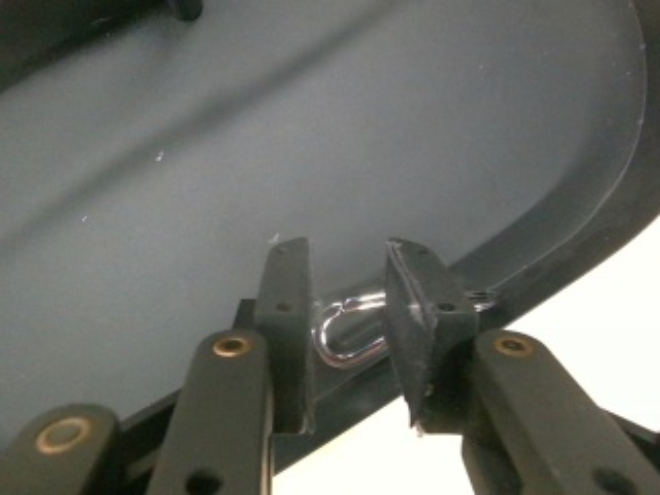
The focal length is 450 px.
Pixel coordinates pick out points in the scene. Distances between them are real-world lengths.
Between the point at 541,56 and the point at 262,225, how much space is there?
0.122 metres

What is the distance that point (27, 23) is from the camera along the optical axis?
13.2cm

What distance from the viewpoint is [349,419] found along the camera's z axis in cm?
15.0

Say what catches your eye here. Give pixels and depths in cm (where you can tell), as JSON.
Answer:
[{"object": "matt black plastic tray", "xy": [178, 176], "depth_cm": 15.2}, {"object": "shiny metal ring", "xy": [347, 331]}]

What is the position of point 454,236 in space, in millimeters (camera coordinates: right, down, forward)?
(45, -4, 165)

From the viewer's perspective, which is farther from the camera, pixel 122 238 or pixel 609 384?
pixel 609 384

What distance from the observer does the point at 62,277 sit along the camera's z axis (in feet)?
0.482

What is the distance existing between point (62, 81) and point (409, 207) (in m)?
0.128

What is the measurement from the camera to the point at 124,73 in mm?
150

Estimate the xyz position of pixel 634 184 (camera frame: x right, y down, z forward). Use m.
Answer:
(0.110, -0.023, 0.168)

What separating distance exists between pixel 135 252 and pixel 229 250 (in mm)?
32

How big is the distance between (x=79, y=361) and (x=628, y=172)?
0.690ft

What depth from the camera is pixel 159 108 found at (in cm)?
15.2

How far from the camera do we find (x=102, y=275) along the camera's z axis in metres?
0.148

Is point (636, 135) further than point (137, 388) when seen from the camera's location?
Yes

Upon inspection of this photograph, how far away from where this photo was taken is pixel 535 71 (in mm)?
171

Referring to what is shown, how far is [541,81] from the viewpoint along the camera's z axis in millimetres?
171
